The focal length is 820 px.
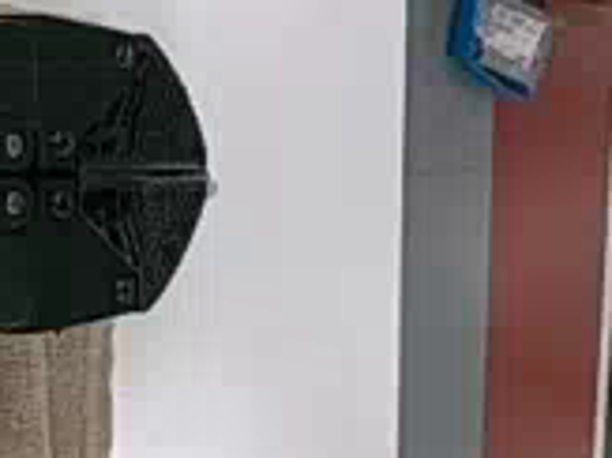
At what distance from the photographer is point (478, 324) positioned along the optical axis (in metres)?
2.12

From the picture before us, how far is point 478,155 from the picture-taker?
2.01 meters

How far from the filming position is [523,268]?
2.29 meters

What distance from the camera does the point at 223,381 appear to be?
316 mm

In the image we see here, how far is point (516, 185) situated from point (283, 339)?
195.0 centimetres

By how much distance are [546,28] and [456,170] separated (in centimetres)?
40.3

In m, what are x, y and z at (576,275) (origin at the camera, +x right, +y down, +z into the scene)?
(0.888, 0.159, 2.586)

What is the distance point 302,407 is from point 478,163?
1.74 m

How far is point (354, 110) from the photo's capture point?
34.7 cm

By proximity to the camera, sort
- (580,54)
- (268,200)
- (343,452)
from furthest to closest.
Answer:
(580,54) → (343,452) → (268,200)

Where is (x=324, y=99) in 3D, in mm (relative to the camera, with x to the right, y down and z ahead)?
(9, -53, 332)

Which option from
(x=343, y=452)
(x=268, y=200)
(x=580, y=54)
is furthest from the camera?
(x=580, y=54)

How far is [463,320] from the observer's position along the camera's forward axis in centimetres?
206.2

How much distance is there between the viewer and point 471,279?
81.03 inches

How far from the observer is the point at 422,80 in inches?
70.03

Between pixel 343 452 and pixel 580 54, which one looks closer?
pixel 343 452

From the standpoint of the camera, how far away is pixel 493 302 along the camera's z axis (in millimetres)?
2169

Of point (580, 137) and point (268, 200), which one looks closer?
point (268, 200)

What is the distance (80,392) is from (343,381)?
0.15 meters

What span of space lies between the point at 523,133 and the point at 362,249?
6.352 ft

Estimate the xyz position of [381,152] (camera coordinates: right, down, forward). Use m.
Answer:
(0.034, -0.034, 0.364)

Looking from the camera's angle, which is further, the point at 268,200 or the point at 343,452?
the point at 343,452

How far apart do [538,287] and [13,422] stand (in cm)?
228.9
